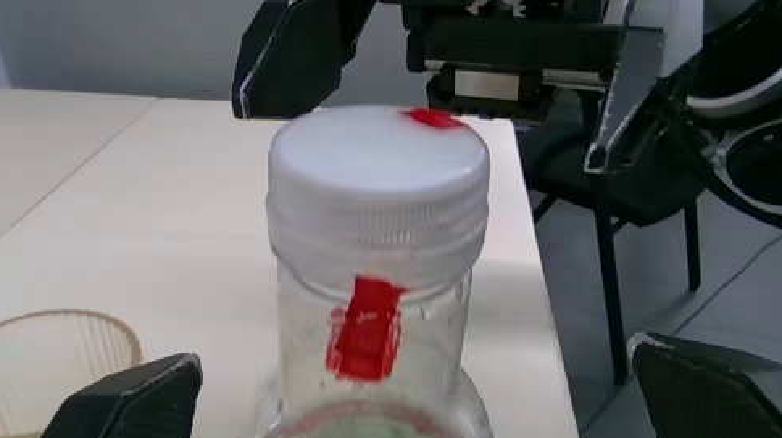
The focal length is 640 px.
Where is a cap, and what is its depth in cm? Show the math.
Position in the image: (378, 187)
Edge pixels: (268, 195), (486, 199)
Size in pixels = √((486 − 268)² + (199 − 195)²) = 218 px
Real size ≈ 3.6 cm
Distance from the camera = focal length × real size / size in pixels = 640 × 3.6 / 218 = 10.6 cm
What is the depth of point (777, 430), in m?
0.07
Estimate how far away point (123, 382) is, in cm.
8.1
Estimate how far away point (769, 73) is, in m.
0.27
